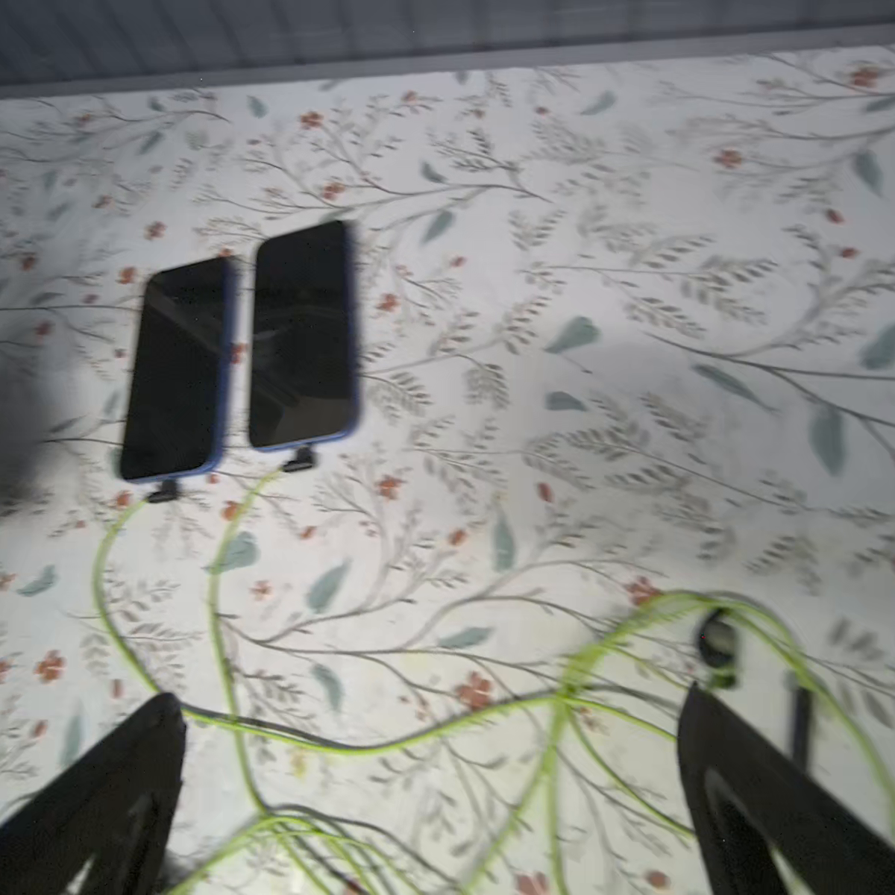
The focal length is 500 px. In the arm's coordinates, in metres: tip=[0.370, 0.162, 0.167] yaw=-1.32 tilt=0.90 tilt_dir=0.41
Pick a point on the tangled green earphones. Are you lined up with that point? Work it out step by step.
Tangled green earphones: at (564, 689)
Spot straight below the gripper: (508, 701)
Gap right in the picture ≈ 0.026 m
Gap up in the picture ≈ 0.005 m
Picture right, in the arm's axes = (cos(yaw), sin(yaw)) = (cos(-1.32), sin(-1.32)) = (0.248, -0.969)
Picture up, in the arm's axes = (-sin(yaw), cos(yaw)) = (0.969, 0.248)
Move = gap right · picture right + gap up · picture up = 0.026 · (0.248, -0.969) + 0.005 · (0.969, 0.248) = (0.011, -0.024) m
Target = tip + move = (0.370, 0.162) + (0.011, -0.024) = (0.381, 0.138) m
Distance to move = √(0.011² + (-0.024)²) = 0.026 m
Lined up (within 0.02 m)? 0.026 ≥ 0.02, so no
